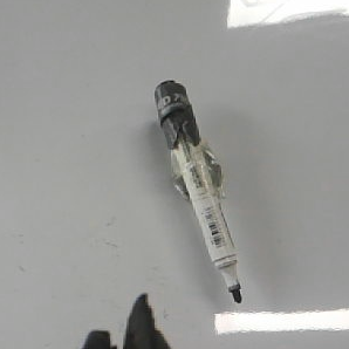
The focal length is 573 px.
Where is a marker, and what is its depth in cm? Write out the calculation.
Position in the image: (199, 192)
Endpoints: (173, 81), (226, 287)
Apparent size = sqrt((226 - 173)**2 + (287 - 81)**2) = 213 px
Physical size ~ 12.6 cm
Distance = focal length * physical size / apparent size = 573 * 12.6 / 213 = 33.9 cm
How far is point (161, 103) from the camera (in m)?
0.339
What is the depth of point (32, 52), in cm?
38.3
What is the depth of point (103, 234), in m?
0.354
